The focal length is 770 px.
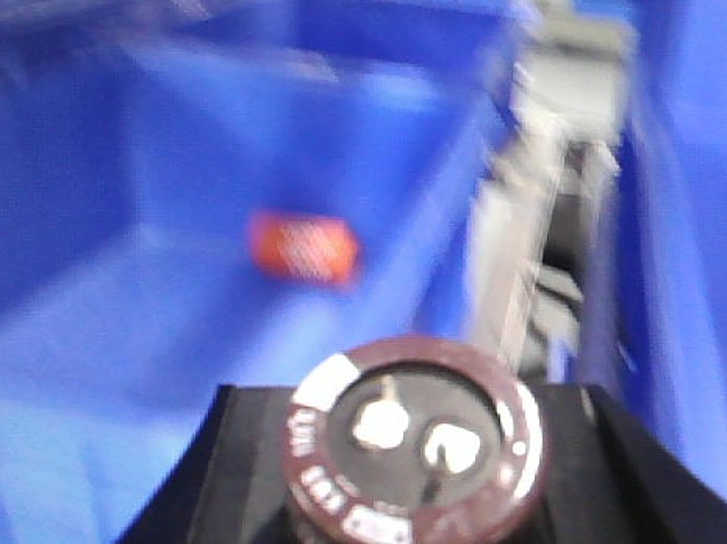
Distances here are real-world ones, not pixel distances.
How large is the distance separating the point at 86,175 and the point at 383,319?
0.389m

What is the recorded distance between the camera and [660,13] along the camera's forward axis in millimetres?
530

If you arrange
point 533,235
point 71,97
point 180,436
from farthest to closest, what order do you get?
point 533,235, point 71,97, point 180,436

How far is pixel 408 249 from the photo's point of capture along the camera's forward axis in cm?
34.5

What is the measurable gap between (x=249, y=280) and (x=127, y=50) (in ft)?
0.671

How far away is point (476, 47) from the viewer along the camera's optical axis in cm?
96.9

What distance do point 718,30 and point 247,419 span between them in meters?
0.489

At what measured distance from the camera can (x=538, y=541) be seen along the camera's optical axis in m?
0.087

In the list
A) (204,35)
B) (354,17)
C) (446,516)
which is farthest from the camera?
(354,17)

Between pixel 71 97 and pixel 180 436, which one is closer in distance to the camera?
pixel 180 436

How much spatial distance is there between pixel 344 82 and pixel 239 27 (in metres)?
0.335

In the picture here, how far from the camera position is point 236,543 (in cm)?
8.5

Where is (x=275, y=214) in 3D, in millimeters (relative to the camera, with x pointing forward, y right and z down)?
(651, -73, -48)

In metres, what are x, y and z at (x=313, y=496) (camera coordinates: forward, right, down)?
(0.082, -0.005, 0.023)

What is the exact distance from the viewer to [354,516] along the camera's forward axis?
8.0 centimetres

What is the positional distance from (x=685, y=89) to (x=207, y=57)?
1.171 feet

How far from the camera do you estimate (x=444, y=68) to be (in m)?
0.994

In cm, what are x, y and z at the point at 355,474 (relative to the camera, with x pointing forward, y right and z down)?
(8.5, -0.1, 2.2)

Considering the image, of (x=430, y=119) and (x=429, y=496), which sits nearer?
(x=429, y=496)

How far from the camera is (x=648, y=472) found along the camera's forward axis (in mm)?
87

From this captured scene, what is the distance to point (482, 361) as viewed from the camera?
9.6cm

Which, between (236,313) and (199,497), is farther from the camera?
(236,313)

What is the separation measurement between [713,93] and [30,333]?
0.491 m
